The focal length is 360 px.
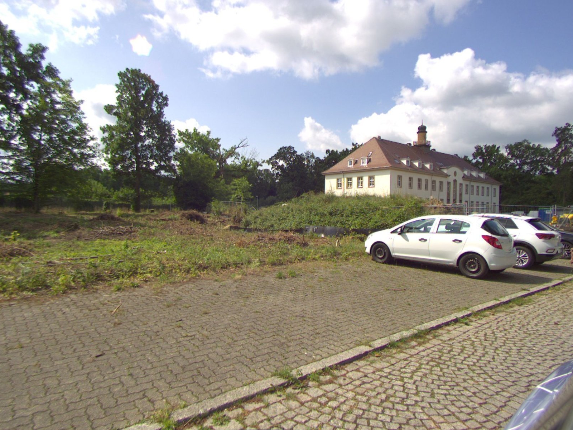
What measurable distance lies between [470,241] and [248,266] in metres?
5.43

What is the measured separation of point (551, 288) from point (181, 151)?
55.9 meters

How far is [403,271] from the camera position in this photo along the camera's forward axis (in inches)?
367

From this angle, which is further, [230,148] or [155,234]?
[230,148]

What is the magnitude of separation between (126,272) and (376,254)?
7074 millimetres

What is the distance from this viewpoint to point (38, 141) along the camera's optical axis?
36952mm

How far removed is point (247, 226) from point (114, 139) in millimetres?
31371

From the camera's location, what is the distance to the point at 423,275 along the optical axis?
8.83 m

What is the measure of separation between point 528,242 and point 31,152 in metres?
45.6

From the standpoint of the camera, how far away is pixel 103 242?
17018mm

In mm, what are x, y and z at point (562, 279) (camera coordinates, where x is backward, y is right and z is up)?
(-8984, 6570, -1486)

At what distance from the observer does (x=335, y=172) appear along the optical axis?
247 feet

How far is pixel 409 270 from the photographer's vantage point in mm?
9525

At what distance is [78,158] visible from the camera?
39749 millimetres

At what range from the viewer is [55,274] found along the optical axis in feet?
19.8

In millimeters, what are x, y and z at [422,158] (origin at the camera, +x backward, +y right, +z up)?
(-73913, 27346, 10911)

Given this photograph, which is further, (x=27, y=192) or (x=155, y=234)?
(x=27, y=192)

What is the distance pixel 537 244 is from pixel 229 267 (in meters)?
8.68

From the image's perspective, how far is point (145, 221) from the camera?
99.7ft

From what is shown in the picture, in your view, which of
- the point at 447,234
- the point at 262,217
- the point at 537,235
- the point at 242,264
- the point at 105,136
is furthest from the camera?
the point at 105,136

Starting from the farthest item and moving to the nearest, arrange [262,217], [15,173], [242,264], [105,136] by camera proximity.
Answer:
[105,136]
[15,173]
[262,217]
[242,264]

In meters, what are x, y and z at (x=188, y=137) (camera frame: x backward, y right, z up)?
(-72.48, -20.29, 15.50)

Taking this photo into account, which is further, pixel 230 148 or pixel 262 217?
pixel 230 148
